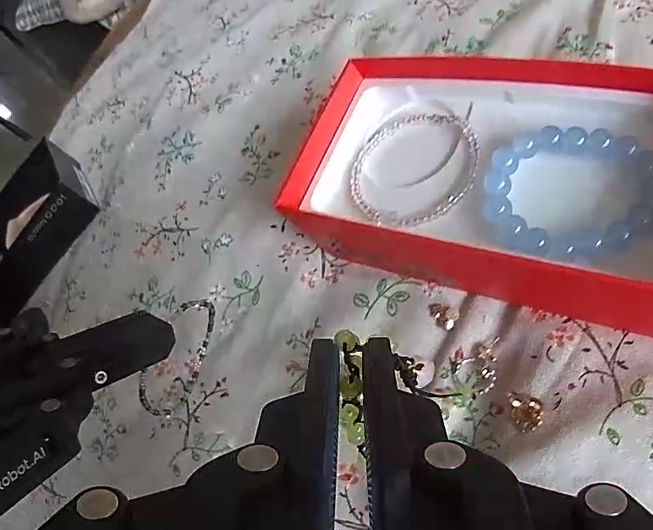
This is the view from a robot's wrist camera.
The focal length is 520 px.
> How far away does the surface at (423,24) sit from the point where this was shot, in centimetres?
From the lens, the surface at (423,24) is about 32.7 centimetres away.
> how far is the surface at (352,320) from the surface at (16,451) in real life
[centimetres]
distance from the surface at (16,451) to the surface at (352,320) is roughly 17.0 centimetres
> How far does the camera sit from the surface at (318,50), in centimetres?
The depth of the surface at (318,50) is 36.0 centimetres.
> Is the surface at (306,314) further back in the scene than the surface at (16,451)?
Yes.
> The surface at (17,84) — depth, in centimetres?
In camera coordinates, the surface at (17,84) has a depth of 240.0 centimetres.
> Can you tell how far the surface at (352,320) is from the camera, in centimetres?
The estimated depth of the surface at (352,320) from the camera is 25.9 centimetres.
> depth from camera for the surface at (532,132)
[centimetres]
Looking through the camera, the surface at (532,132) is about 20.7 centimetres away.
